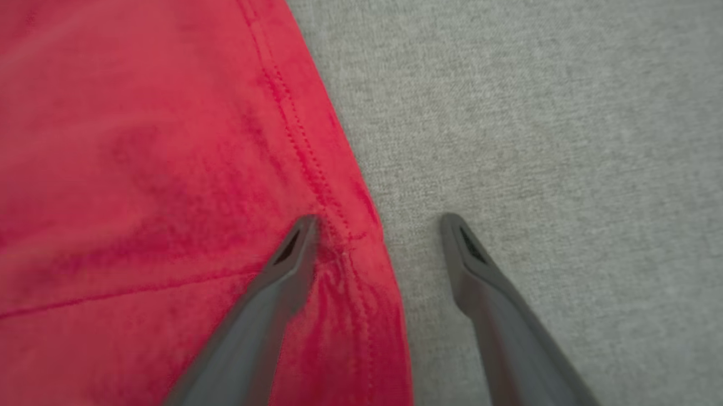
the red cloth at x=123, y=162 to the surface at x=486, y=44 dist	134 mm
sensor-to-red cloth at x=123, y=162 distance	105 mm
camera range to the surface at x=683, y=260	90 mm
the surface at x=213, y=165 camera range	104 mm
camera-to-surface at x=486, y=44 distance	108 mm
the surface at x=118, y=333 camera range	95 mm
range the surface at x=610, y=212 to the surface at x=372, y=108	82 mm
